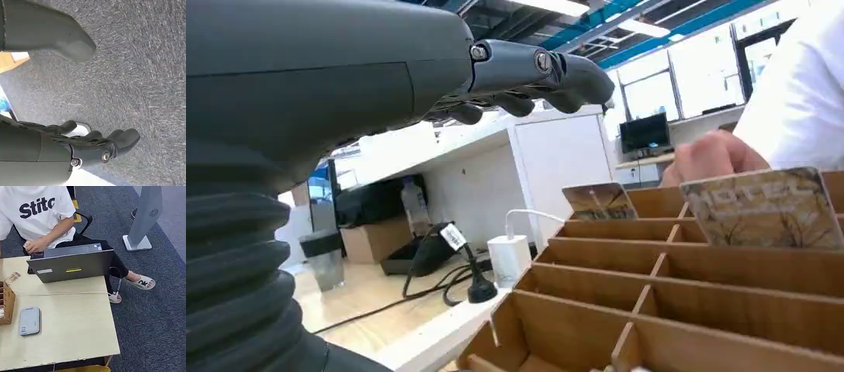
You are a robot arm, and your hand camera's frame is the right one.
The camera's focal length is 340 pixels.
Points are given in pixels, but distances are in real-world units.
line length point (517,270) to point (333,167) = 73.4cm.
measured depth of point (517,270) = 38.2cm.
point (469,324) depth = 32.5cm.
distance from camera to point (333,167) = 90.6cm.
